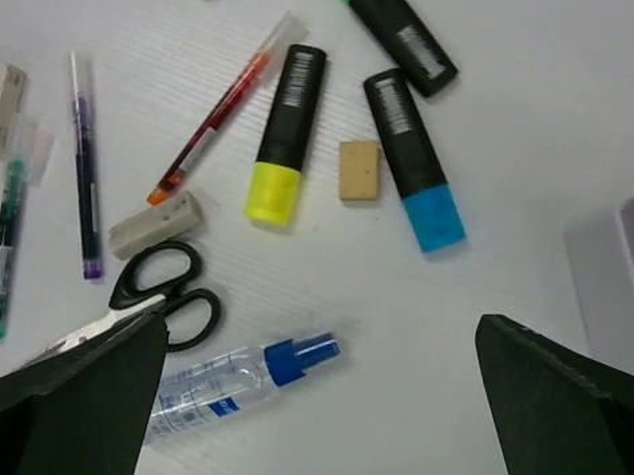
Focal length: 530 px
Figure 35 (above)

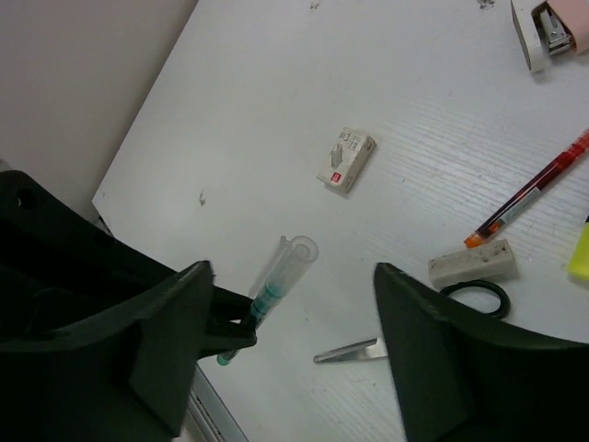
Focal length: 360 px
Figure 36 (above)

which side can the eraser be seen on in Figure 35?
left
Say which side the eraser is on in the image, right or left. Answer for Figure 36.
right
